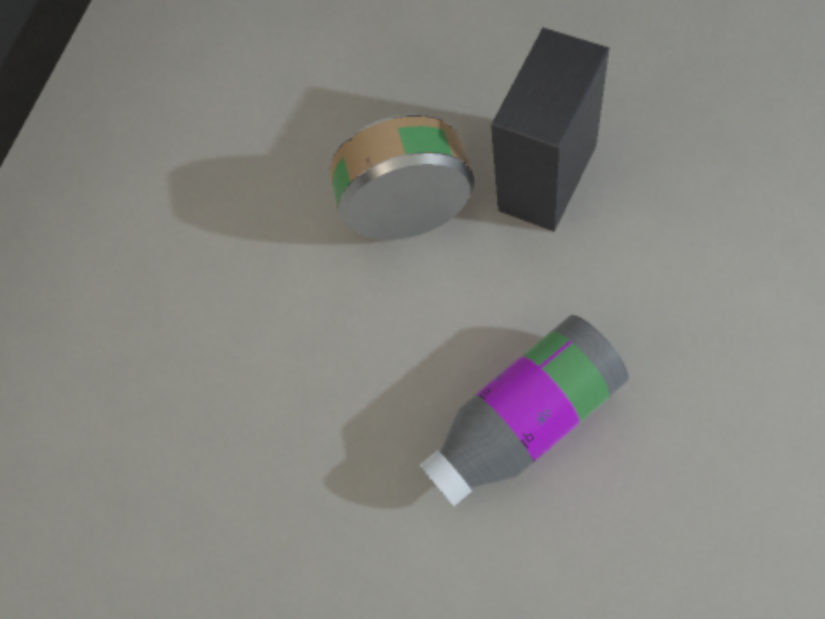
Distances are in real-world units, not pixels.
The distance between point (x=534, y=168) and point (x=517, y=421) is 146 mm.
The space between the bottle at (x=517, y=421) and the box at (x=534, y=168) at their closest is 71 mm.
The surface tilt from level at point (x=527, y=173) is 90 deg.
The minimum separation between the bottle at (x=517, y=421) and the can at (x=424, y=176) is 100 mm.
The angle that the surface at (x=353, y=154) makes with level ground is 33 deg.
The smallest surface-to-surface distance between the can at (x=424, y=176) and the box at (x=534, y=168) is 13 mm.
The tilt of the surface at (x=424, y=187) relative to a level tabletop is 90 deg.
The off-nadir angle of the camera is 25 deg.
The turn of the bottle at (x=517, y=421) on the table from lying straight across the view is 39 deg.
